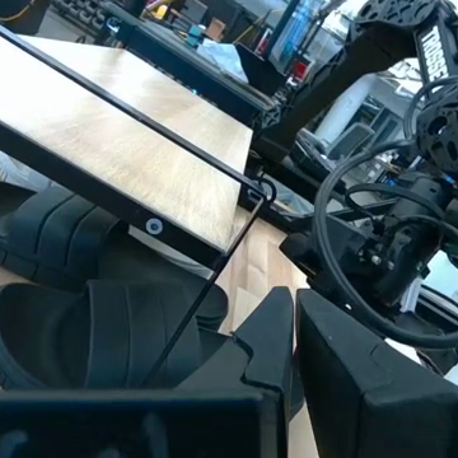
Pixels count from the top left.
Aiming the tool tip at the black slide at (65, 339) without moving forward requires 0.12 m to the left and 0.08 m down.
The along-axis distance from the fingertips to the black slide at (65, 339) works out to 0.10 m.
